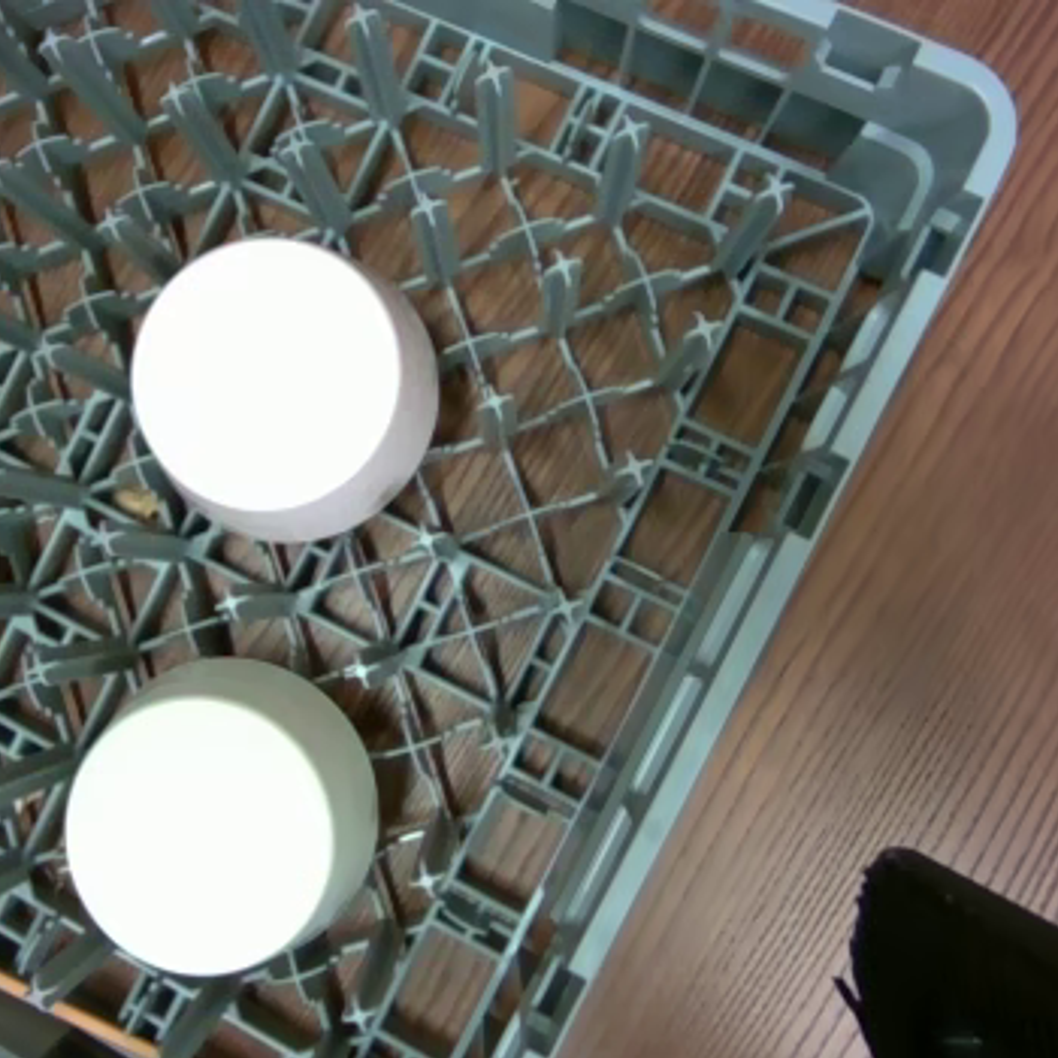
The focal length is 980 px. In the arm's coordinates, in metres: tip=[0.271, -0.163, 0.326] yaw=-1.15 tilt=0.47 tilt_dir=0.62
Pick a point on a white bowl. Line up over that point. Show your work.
White bowl: at (219, 817)
Going straight down, the gripper lands at: (464, 644)
Offset right in the image ≈ -0.083 m
Offset up in the image ≈ -0.055 m
Image right, in the arm's axes = (cos(yaw), sin(yaw)) = (cos(-1.15), sin(-1.15)) = (0.408, -0.913)
Image up, in the arm's axes = (-sin(yaw), cos(yaw)) = (0.913, 0.408)
Move = offset right × image right + offset up × image up = -0.083 × (0.408, -0.913) + (-0.055) × (0.913, 0.408) = (-0.084, 0.053) m
Target = tip + move = (0.271, -0.163) + (-0.084, 0.053) = (0.187, -0.110) m
Distance to move = √((-0.084)² + 0.053²) = 0.099 m
Lined up already (within 0.02 m)? 0.099 ≥ 0.02, so no
